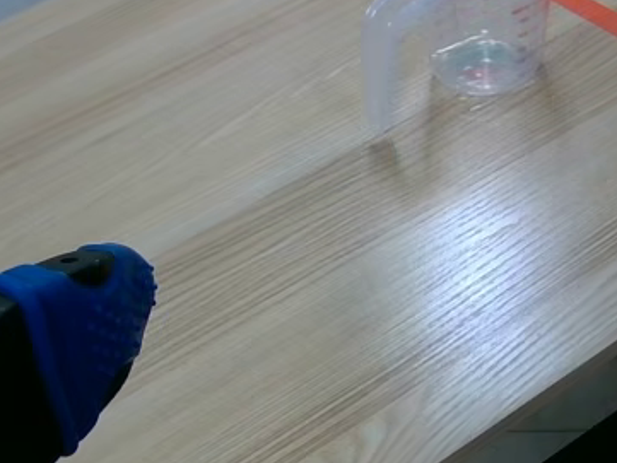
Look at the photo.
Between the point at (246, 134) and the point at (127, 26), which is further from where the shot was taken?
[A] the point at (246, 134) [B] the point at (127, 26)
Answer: B
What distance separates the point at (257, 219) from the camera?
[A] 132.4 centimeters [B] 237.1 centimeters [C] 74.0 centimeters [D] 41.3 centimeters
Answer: D
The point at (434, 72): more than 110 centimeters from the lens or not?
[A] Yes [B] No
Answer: B
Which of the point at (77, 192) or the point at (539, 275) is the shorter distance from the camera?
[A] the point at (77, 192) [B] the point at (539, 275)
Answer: B
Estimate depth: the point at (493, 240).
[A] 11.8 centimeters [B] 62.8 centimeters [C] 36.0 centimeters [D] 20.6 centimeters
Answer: C
